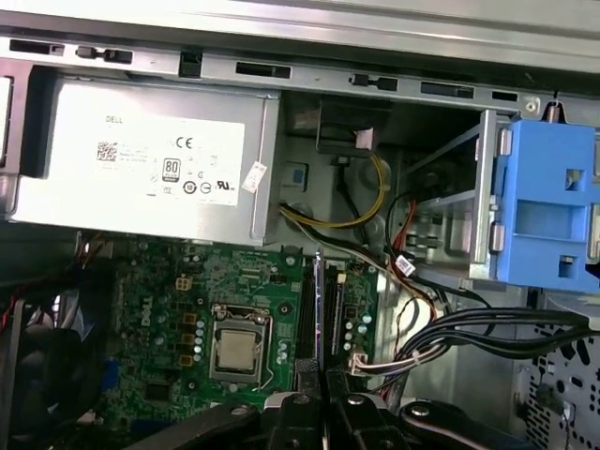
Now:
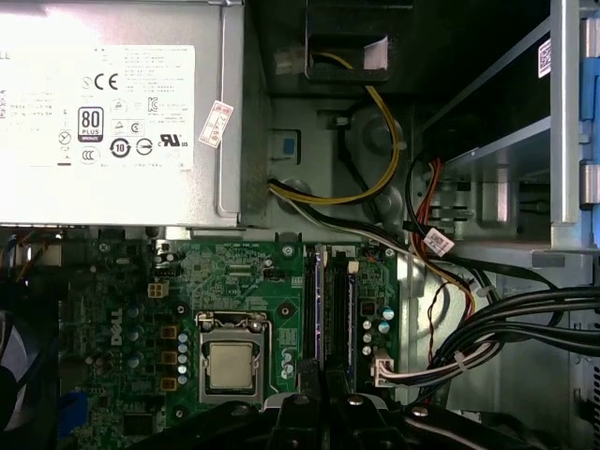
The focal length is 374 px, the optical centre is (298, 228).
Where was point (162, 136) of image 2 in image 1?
[218, 182]
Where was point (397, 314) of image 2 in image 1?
[375, 320]
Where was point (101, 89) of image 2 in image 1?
[180, 147]
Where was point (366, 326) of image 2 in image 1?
[348, 327]
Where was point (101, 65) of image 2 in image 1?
[182, 131]
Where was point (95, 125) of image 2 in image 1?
[174, 170]
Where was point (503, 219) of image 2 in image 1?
[467, 250]
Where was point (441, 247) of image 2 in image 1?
[406, 270]
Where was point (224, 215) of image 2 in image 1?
[254, 237]
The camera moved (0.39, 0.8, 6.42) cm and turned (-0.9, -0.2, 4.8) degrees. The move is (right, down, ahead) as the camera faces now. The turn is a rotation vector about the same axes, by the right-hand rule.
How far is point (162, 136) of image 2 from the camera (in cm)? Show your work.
Match in image 1: (218, 182)
Lens distortion: small
Without the rotation = (218, 182) rotated by (0.9, 0.2, -4.8) degrees = (215, 183)
Shift in x = 215 - 162 = 53 px
Pixels from centre = 215 - 298 = -83 px
Depth = (focal length * move right - pixels from centre * move ahead) / shift = (374 * 0.39 - (-83) * 6.42) / 53 = (145.86 - (-532.86)) / 53 = 678.72 / 53 = 12.8 cm
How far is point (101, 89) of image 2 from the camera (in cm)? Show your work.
Match in image 1: (180, 147)
Lens distortion: small
Without the rotation = (180, 147) rotated by (0.9, 0.2, -4.8) degrees = (174, 151)
Shift in x = 174 - 101 = 73 px
Pixels from centre = 174 - 298 = -124 px
Depth = (focal length * move right - pixels from centre * move ahead) / shift = (374 * 0.39 - (-124) * 6.42) / 73 = (145.86 - (-796.08)) / 73 = 941.94 / 73 = 12.9 cm
